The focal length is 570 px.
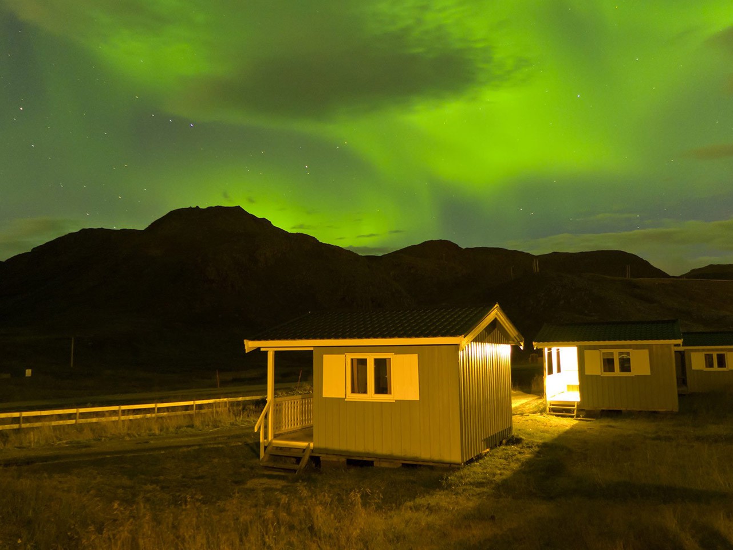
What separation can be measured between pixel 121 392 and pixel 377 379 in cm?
2902

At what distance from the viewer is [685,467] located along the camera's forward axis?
1307 centimetres

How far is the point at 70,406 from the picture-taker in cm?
2843

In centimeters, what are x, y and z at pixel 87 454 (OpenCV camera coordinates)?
(-861, 552, 1742)

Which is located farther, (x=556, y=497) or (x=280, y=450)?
(x=280, y=450)

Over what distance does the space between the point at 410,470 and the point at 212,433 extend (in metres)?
10.1

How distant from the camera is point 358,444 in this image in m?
14.9

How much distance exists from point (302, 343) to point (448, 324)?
4015 millimetres

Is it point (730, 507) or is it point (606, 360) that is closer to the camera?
point (730, 507)

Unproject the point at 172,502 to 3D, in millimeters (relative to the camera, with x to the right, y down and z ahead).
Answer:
(-4062, 4756, 11821)

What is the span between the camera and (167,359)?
65858 millimetres

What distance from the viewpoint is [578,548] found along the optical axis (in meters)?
7.83

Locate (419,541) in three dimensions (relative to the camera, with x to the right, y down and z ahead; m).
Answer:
(0.78, 3.92, 8.39)

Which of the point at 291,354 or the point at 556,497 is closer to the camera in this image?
the point at 556,497

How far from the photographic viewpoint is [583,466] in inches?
542

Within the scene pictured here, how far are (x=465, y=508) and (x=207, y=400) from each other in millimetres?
17160

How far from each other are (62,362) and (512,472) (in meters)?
51.6

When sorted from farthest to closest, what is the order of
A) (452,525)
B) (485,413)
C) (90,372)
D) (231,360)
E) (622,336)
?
(231,360), (90,372), (622,336), (485,413), (452,525)

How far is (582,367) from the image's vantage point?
2455 centimetres

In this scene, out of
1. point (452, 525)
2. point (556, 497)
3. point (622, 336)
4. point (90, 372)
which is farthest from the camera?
point (90, 372)

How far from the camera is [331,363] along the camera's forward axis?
1542 centimetres

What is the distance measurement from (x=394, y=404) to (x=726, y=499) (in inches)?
282

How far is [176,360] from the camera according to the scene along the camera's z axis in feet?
216
